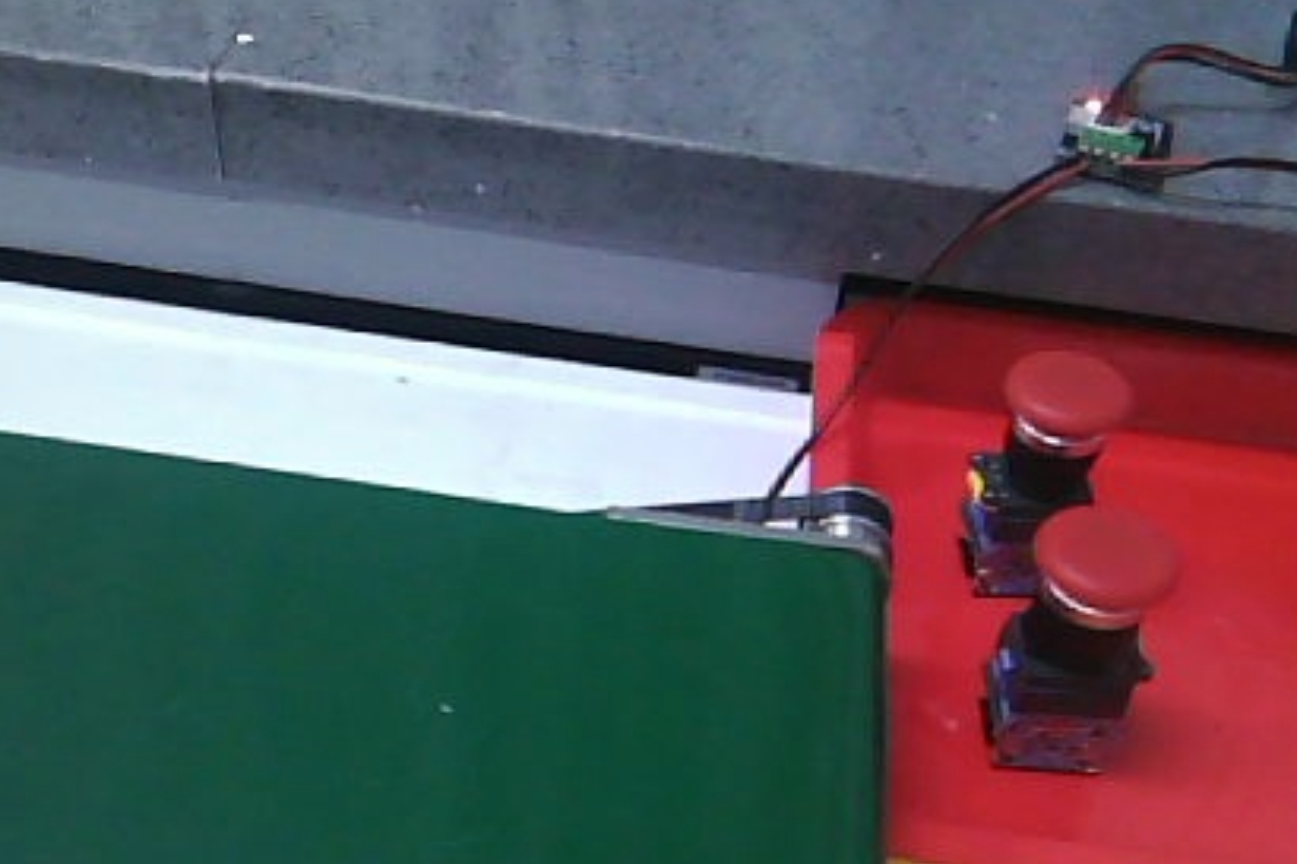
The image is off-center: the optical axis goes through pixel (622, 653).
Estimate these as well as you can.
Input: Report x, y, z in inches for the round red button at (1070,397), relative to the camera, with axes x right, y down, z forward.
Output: (5.2, -3.0, 18.3)
